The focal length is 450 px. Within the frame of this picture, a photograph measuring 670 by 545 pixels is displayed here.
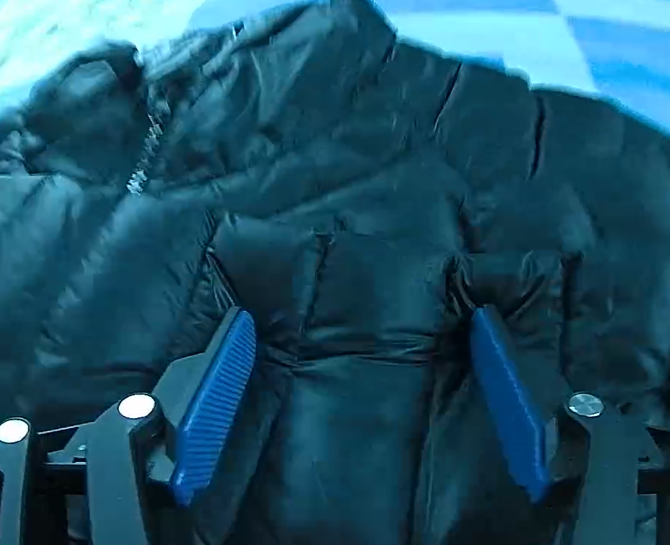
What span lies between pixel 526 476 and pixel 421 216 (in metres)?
0.09

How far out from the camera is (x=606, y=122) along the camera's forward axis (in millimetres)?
140

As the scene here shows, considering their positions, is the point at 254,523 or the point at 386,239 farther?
the point at 386,239

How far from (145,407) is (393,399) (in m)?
0.06

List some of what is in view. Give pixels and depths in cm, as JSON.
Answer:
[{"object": "black puffer jacket", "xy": [349, 189], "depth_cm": 14.6}]

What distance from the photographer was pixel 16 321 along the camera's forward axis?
0.13 meters

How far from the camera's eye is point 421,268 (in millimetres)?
123

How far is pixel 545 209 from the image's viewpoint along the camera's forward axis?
12.7 cm

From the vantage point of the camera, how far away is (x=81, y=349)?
123mm

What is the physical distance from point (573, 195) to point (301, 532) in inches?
4.95

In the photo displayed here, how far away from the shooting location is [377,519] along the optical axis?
98 mm

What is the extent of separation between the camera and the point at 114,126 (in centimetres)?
18.7

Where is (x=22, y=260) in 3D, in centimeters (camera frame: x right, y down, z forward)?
(-11.5, 0.0, 13.6)

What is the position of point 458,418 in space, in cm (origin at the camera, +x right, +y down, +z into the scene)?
(3.0, 3.7, 10.6)

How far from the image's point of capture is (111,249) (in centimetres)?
13.7

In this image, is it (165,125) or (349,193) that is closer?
(349,193)

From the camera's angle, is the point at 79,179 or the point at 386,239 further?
the point at 79,179

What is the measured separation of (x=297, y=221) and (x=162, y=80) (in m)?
0.12
